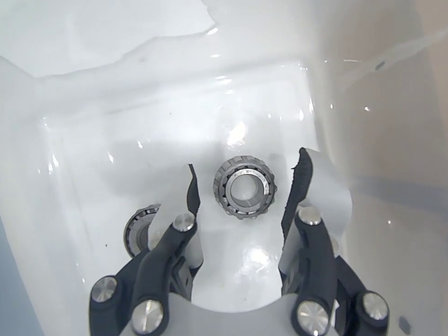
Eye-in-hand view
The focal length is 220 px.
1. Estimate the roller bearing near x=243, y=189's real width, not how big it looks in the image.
1.4 in
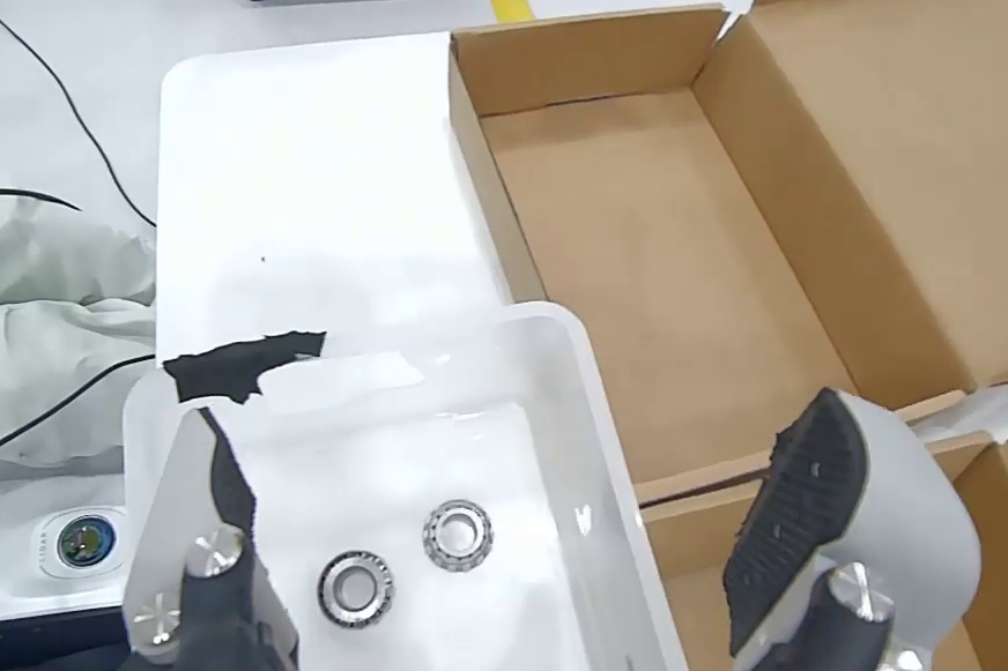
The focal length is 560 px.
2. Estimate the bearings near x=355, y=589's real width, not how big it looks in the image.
1.5 in
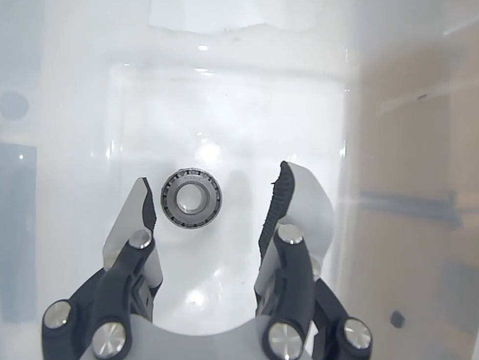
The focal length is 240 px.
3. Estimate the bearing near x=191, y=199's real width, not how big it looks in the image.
1.5 in
